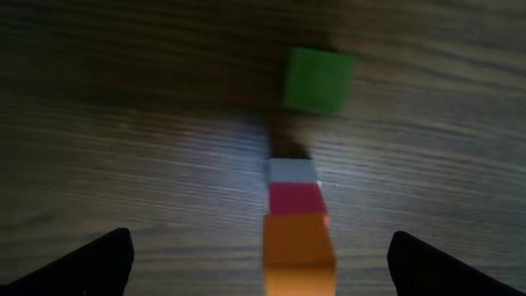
Input: What's the camera depth reading for the green cube in centimetres? Round it. Just the number.
Output: 12
Input: Grasp planning: width of the green cube in centimetres? Round it. Just the number.
Output: 3
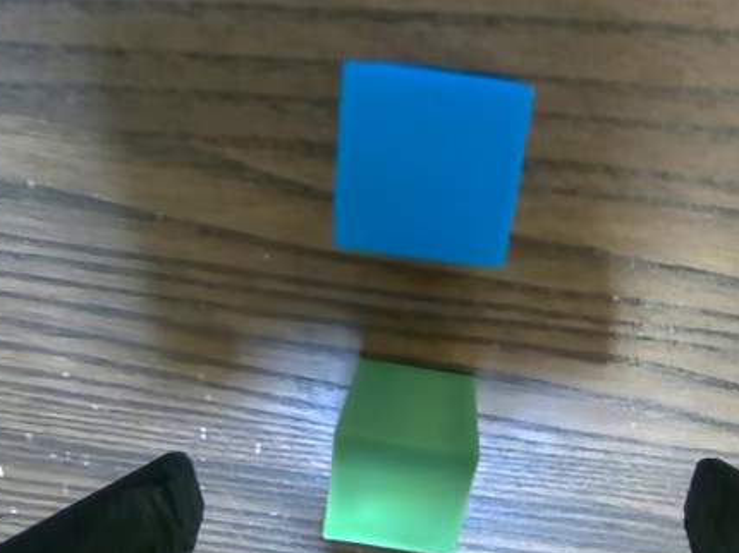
Input: What's the camera depth reading for the blue cube at (432,122) in centimetres? Round it. Just the number.
Output: 8
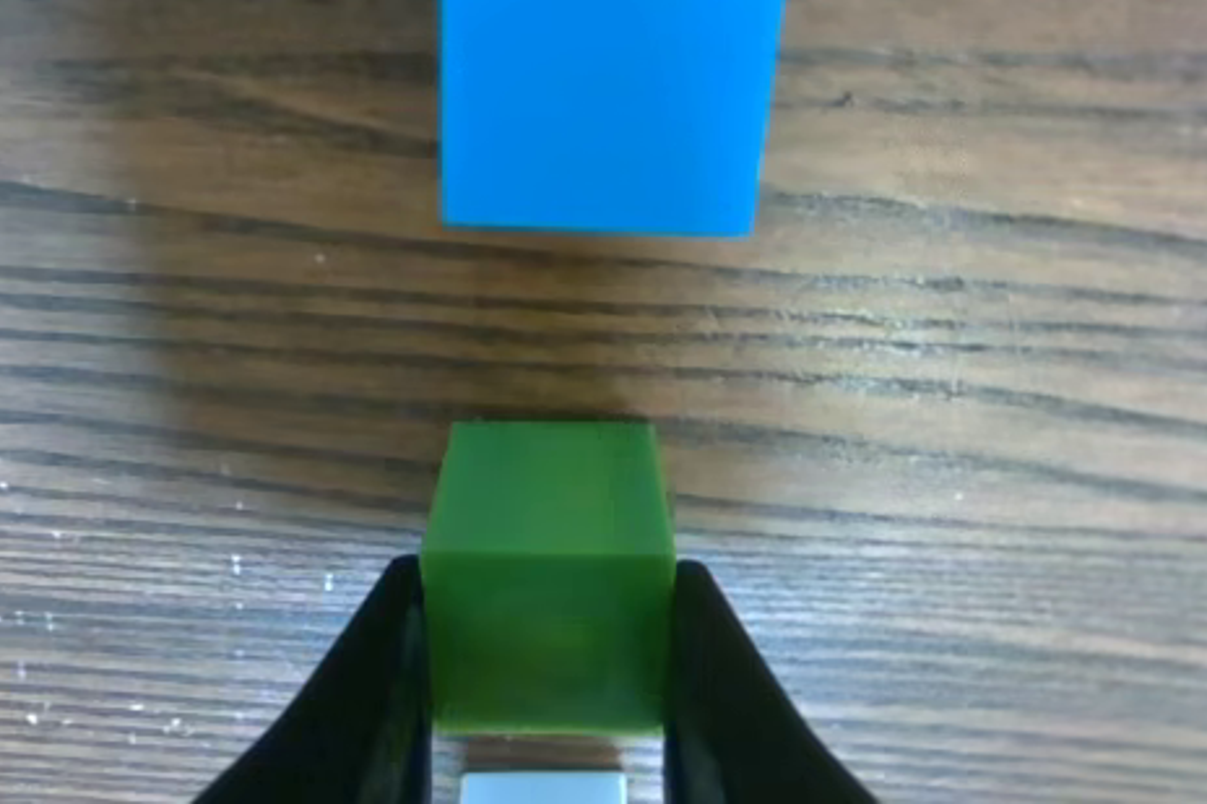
Input: What's the camera depth reading for the green cube in centimetres? Round it. Just the number.
Output: 9
